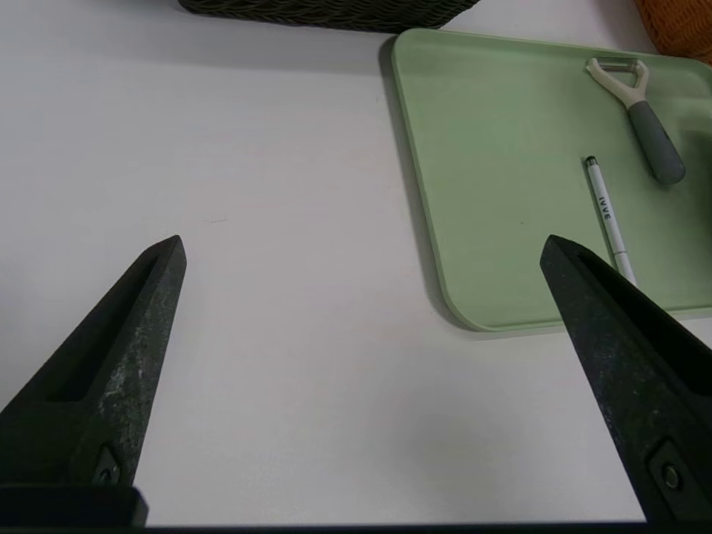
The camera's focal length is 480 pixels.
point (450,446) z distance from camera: 31 cm
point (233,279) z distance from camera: 30 cm
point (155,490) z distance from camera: 25 cm
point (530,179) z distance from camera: 40 cm
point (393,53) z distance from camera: 39 cm
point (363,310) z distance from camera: 32 cm
